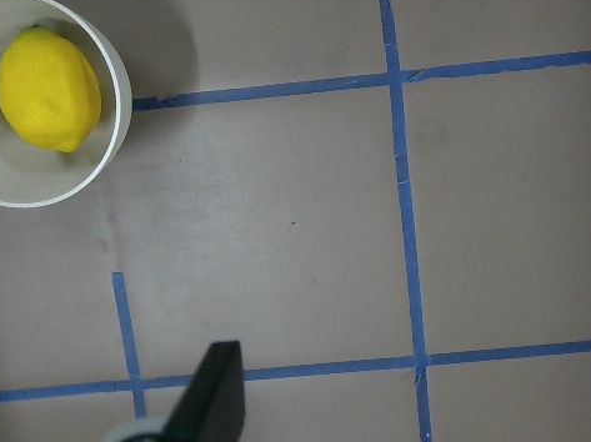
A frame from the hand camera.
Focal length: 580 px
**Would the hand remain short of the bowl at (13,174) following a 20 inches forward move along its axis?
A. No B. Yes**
A

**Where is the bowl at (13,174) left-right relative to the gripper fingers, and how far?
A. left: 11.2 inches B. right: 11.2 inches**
A

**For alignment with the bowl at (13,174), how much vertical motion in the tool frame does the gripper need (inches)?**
up: 0.1 inches

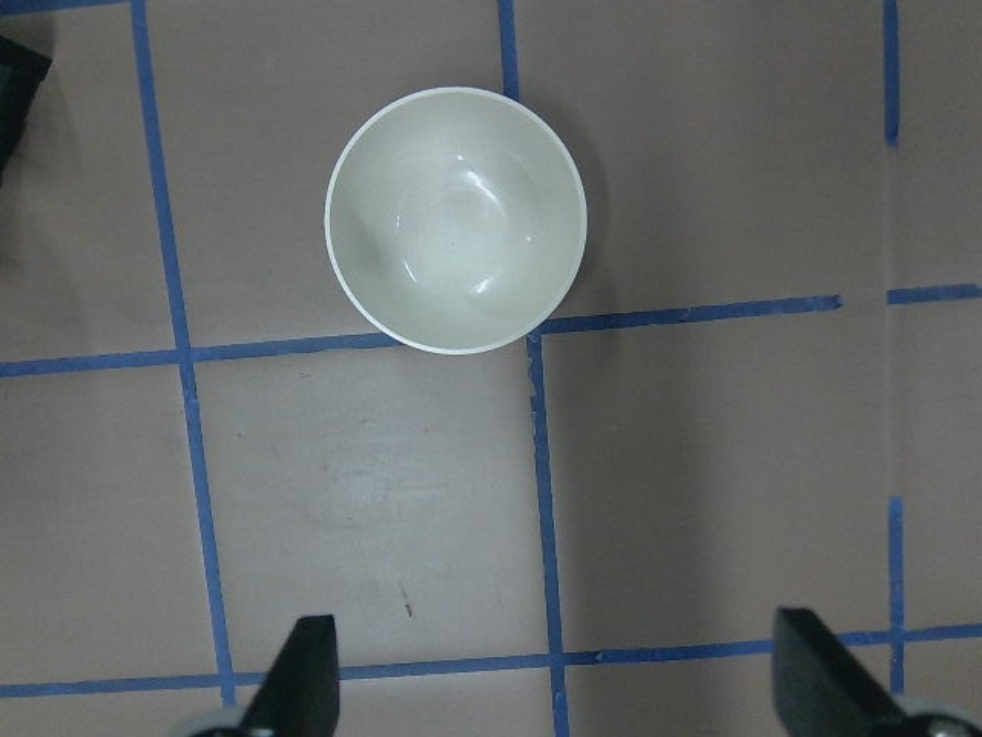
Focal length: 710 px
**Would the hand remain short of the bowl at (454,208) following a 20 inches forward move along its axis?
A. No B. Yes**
A

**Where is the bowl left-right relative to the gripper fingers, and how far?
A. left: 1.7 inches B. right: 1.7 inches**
A

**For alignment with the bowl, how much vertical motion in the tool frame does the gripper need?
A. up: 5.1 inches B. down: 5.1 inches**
A

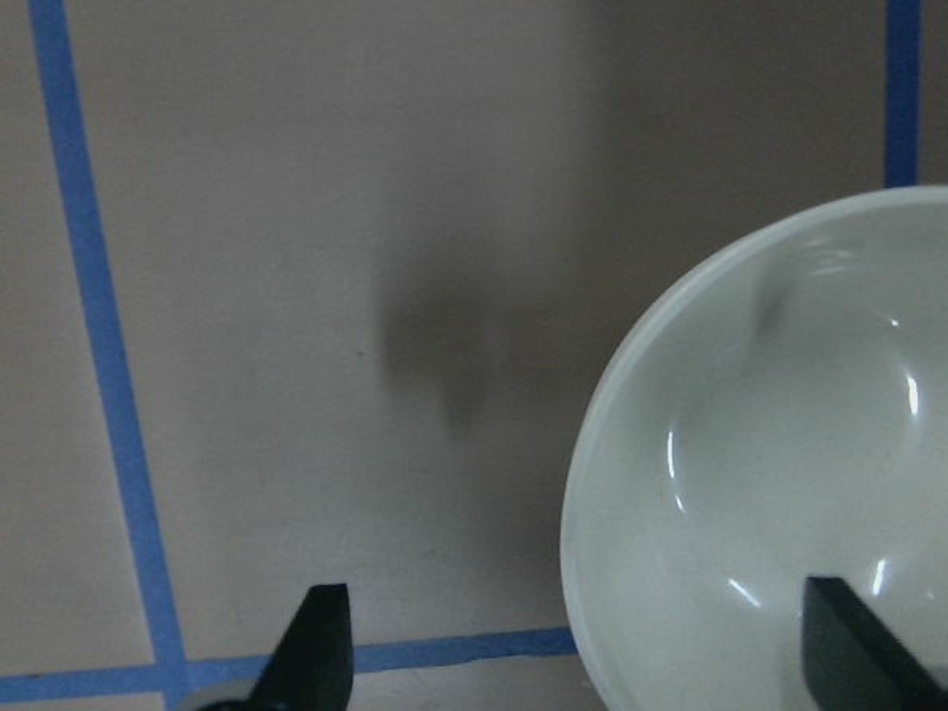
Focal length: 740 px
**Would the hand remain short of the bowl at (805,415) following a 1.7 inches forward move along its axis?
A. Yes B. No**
A

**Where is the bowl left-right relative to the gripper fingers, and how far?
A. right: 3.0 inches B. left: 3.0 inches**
A

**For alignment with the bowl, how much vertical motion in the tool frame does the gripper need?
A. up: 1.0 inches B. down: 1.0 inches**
A

